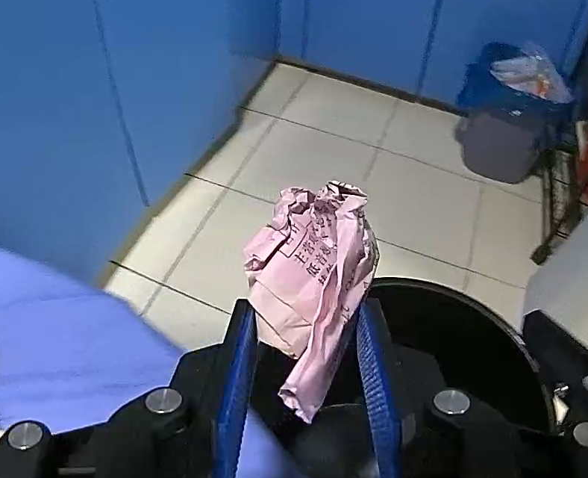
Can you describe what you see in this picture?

A gripper with blue-edged fingers holds a crumpled piece of printed paper over a black container, with a pale tiled floor, blue panels and another bin in the background.

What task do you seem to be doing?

I seem to be dropping a piece of waste paper into a bin.

Range to the crumpled pink paper wrapper located at (316, 258)? Give it in millimeters. A rough figure will do.

121mm.

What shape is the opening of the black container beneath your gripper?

Round

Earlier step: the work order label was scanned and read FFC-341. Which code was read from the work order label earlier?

FFC-341

Is the purple cloth located at (47, 326) nearer the camera than the black trash bin located at (495, 326), or is it the reverse?

The purple cloth.

